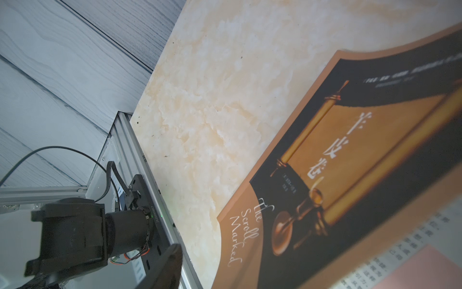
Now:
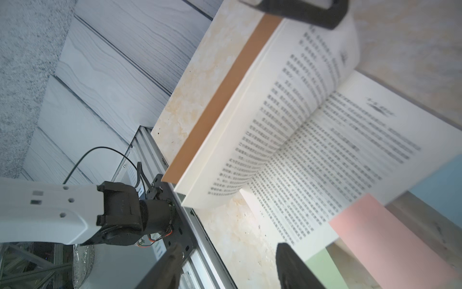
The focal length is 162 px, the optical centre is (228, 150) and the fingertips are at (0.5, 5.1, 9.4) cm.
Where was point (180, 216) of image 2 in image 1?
[159, 231]
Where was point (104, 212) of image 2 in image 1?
[41, 253]
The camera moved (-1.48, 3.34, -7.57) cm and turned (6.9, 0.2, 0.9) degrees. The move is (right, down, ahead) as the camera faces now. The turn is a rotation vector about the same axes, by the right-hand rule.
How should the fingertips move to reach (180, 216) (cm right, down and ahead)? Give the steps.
Same point in image 1: (159, 231)
Lens distortion: small
Without the rotation = (159, 231) rotated by (-6.9, -0.2, -0.9) degrees = (155, 258)
Parallax in y = 258 - 216 = 42 px
Pixels from centre = 258 - 150 = 108 px
Depth = (focal length × move down - pixels from centre × move ahead) / parallax = (162 × 3.34 - 108 × (-7.57)) / 42 = (541.08 - (-817.56)) / 42 = 1358.64 / 42 = 32.3 cm
Right of the camera ≈ -9.6 cm
Down from the camera ≈ 12.3 cm
Offset = (right, down, depth) - fingertips = (-9.6, 12.3, 32.3) - (0.5, 5.1, 9.4) = (-10.1, 7.2, 22.9) cm
Between the fingers? no
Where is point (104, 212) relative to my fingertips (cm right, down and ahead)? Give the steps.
Same point in image 1: (41, 253)
Lens distortion: small
Without the rotation = (41, 253) rotated by (-6.9, -0.2, -0.9) degrees = (24, 287)
Parallax in x = 24 - 104 = -80 px
Pixels from centre = 24 - 228 = -204 px
Depth = (focal length × move right - pixels from centre × move ahead) / parallax = (162 × (-1.48) - (-204) × (-7.57)) / (-80) = (-239.76 - 1544.28) / (-80) = -1784.04 / (-80) = 22.3 cm
Right of the camera ≈ -17.1 cm
Down from the camera ≈ 7.8 cm
Offset = (right, down, depth) - fingertips = (-17.1, 7.8, 22.3) - (0.5, 5.1, 9.4) = (-17.6, 2.7, 12.9) cm
Between the fingers? no
